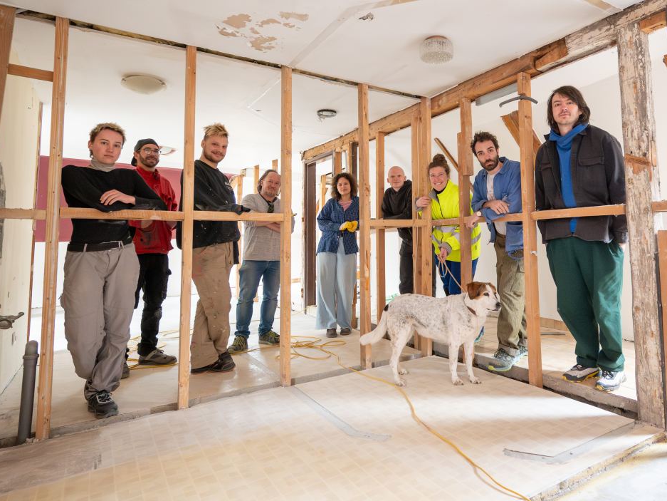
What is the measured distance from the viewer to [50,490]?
1.47m

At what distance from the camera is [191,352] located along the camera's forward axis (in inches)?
114

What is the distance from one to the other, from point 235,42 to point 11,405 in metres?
2.53

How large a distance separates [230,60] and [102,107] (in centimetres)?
177

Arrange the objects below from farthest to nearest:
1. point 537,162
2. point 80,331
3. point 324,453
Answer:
point 537,162
point 80,331
point 324,453

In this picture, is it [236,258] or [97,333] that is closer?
[97,333]

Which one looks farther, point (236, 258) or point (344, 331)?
point (344, 331)

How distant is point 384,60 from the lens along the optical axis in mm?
2609

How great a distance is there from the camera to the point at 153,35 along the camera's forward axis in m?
2.31

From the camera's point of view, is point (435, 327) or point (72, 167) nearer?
point (72, 167)

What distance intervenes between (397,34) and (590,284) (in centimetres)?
190

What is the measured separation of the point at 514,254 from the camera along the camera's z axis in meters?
2.68

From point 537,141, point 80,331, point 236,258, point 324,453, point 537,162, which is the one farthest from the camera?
point 537,141

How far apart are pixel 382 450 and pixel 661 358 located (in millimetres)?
1487

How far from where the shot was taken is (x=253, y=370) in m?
2.83

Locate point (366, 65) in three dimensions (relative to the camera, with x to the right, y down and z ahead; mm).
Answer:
(242, -1308, 2695)

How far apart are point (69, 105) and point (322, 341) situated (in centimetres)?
317

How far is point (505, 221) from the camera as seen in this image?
8.86 feet

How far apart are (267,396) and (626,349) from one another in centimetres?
302

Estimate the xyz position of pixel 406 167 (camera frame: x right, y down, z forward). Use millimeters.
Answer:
(1051, -1185, 5443)

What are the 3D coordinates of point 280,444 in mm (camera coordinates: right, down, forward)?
(-241, 887, 1767)

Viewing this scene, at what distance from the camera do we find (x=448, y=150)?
4988mm

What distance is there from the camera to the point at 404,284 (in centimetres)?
364
